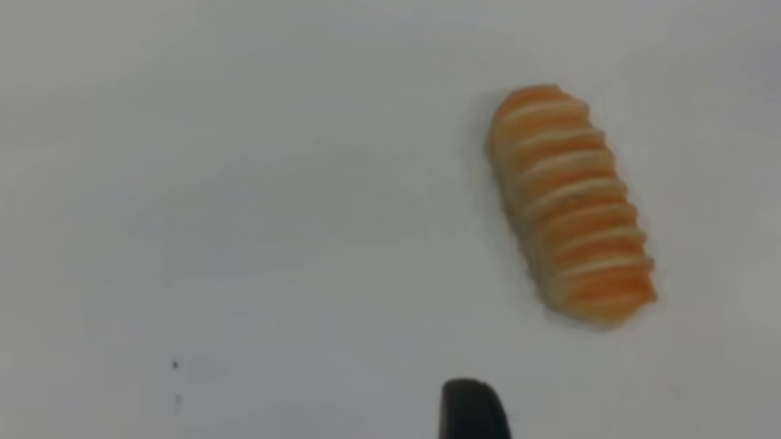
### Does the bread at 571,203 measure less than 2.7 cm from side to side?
nope

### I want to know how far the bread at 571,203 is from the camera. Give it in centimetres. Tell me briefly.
Measured from the camera, the bread at 571,203 is 45.7 cm away.

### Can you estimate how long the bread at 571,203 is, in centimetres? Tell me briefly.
Along its longest axis, the bread at 571,203 measures 13.8 cm.

